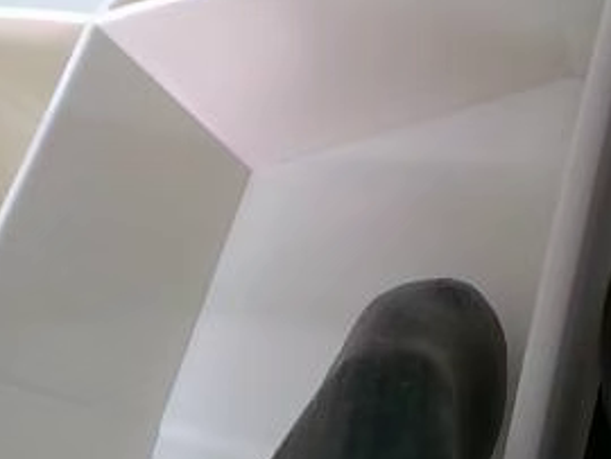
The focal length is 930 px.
[request] How far does the surface at (127, 326) lie from the point of view of this shot? Measure in millimetres. Format: JSON
[reply] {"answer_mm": 145}
[request] From the camera, how far is the surface at (28, 448)? Measure in millimetres. Format: JSON
[reply] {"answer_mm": 130}
[request] For this image, determine the depth of the surface at (35, 204). Measure in millimetres. Format: JSON
[reply] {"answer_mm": 133}
[request] I want to know how far the surface at (313, 35) is from the camera. Measure in millimetres. Format: JSON
[reply] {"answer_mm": 135}
[request] If I'm looking through this camera, how far away is the surface at (326, 446)? Measure in millimetres. Format: JSON
[reply] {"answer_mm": 67}
